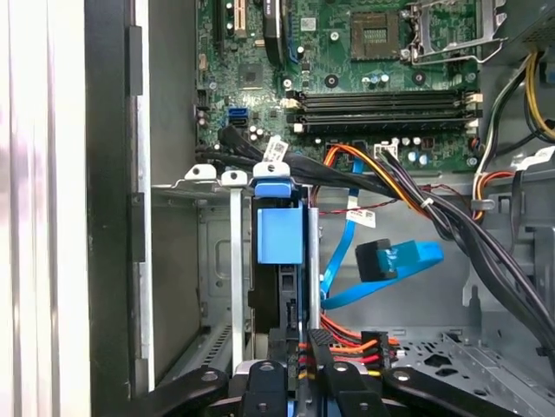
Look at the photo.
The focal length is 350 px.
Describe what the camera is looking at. The camera looks down into an open computer case with a green circuit board at the top. Bundles of black, orange and yellow wires and a flat blue cable run across the metal interior. A black gripper reaches in from the bottom edge.
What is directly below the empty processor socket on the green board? The black memory slots
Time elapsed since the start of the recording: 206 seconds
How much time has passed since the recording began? 206 seconds have passed since the recording began.
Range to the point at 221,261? Around 0.322m.
